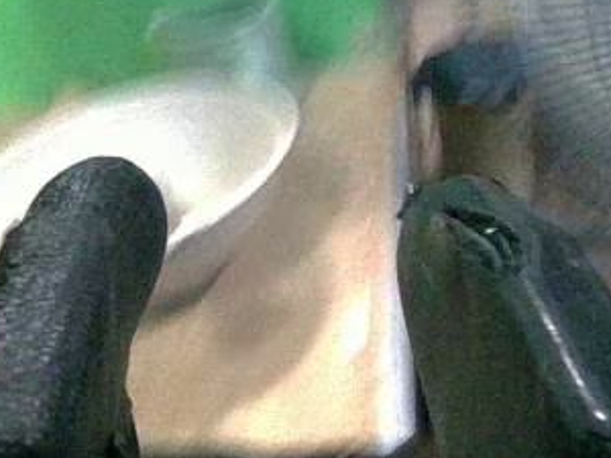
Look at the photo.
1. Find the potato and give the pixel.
Potato not visible
